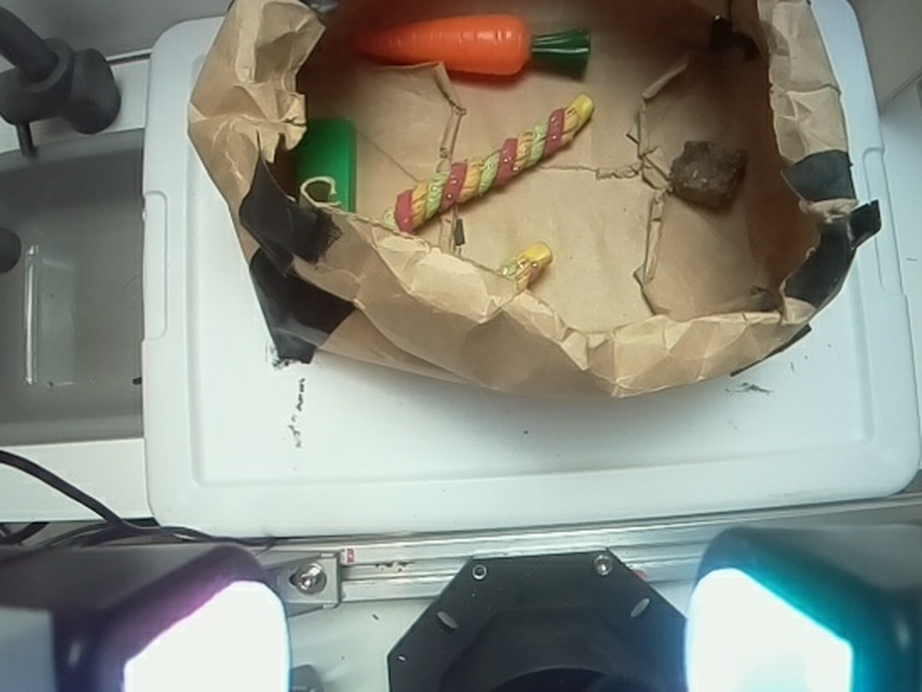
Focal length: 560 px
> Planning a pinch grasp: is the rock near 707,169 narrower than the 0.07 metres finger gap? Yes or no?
Yes.
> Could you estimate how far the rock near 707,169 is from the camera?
Roughly 0.273 metres.
